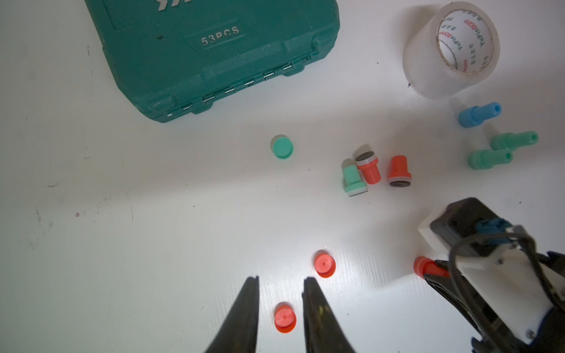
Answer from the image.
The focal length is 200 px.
Prompt: what depth is the green stamp seen at (355,178) at
[cm] Round it.
Response: 24 cm.

Prompt: Camera-to-blue stamp seen at (478,113) range (cm)? Round it.
Response: 26 cm.

Prompt: Need depth of point (229,237) from the camera. [cm] Round it.
Response: 24 cm.

Prompt: Is the gap between the camera and the tape roll seen at (452,48) smaller than 70 cm? Reply YES or NO.
Response: YES.

Prompt: Find the distance between point (418,67) and the camera. [cm] Round it.
Response: 26 cm.

Prompt: I need the actual distance from the blue stamp seen at (478,113) to the green stamp seen at (355,178), not the on-screen one. [cm] Round it.
Response: 19 cm.

